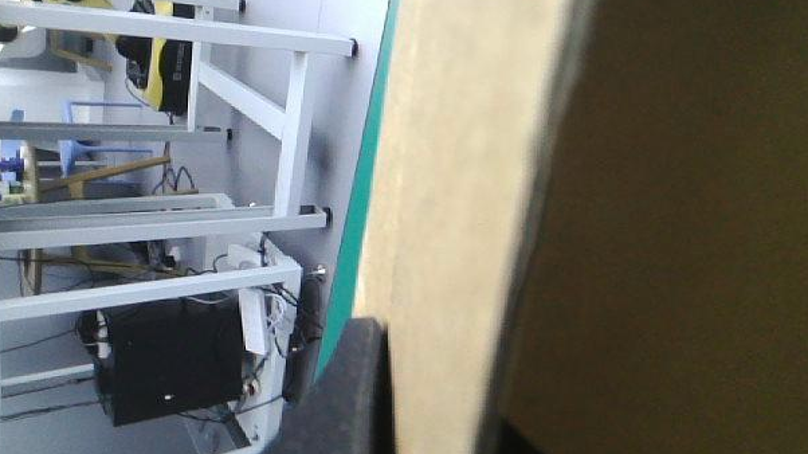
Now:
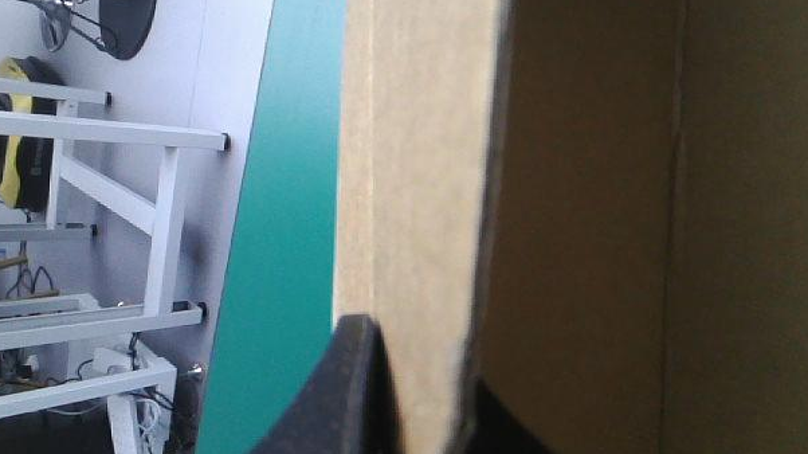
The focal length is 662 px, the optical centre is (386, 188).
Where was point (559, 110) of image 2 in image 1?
out of view
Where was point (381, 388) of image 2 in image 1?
on the gripper
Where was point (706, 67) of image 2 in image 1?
out of view
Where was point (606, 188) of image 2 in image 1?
out of view
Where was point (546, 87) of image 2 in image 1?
out of view
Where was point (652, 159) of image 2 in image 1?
out of view
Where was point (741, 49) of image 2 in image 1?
out of view
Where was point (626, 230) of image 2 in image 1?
out of view
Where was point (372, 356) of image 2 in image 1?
on the gripper
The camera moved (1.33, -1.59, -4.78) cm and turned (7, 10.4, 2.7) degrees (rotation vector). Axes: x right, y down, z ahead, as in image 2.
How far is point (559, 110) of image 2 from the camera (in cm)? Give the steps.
Match in image 1: out of view, so can't triangulate
Estimated depth ≈ 20.0 cm
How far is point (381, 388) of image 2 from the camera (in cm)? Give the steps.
Match in image 1: it moves with the camera, so can't triangulate
Estimated depth ≈ 9.6 cm
